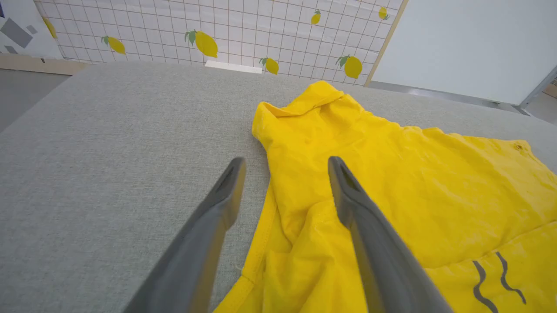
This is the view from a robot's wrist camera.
point column 435, row 131 depth value = 28.6 cm.
point column 417, row 39 minus point column 109, row 201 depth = 79.6 cm.
lens-to-plain white panel at pixel column 469, row 39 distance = 96.8 cm.
larger camera distance the pale wooden strip at pixel column 387, row 41 or point column 43, row 195 = The pale wooden strip at pixel column 387, row 41.
